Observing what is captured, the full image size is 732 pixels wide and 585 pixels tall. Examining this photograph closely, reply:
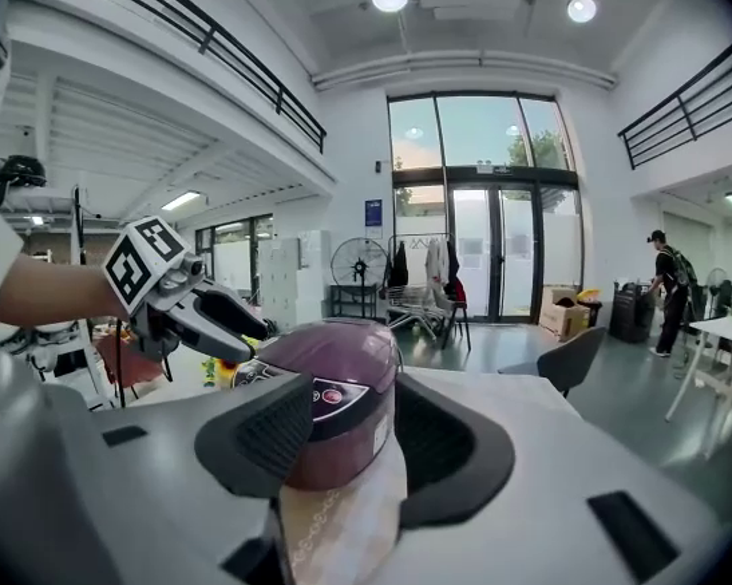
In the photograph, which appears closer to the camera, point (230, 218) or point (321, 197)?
point (321, 197)

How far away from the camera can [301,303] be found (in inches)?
130.07

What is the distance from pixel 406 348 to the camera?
8.397ft

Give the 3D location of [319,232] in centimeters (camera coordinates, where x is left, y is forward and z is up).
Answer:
(77.5, 321.2, 99.8)

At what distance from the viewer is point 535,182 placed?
263.2 cm

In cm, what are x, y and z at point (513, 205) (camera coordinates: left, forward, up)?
(-252.4, 286.6, 143.4)

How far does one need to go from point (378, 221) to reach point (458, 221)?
1.375 m

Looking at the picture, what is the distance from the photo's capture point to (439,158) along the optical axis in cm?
305.1

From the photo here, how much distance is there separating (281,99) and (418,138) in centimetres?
241.0

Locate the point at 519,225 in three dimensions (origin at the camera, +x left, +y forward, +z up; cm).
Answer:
(-262.0, 288.6, 108.8)

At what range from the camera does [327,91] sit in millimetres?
3058

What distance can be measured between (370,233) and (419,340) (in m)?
1.877

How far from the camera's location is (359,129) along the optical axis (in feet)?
10.082

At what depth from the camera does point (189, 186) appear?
259.4cm

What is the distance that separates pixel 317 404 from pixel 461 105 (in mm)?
4849

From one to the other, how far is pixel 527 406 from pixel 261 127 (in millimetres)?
2832

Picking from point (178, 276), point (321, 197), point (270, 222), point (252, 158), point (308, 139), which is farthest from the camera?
point (270, 222)

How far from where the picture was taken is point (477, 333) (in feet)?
9.444

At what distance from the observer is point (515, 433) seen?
34.9 cm

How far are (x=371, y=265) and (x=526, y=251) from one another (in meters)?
2.688

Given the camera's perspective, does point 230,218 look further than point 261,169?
Yes

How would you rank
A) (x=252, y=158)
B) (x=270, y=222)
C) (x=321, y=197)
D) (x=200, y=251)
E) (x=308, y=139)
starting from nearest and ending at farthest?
(x=252, y=158) → (x=308, y=139) → (x=321, y=197) → (x=270, y=222) → (x=200, y=251)
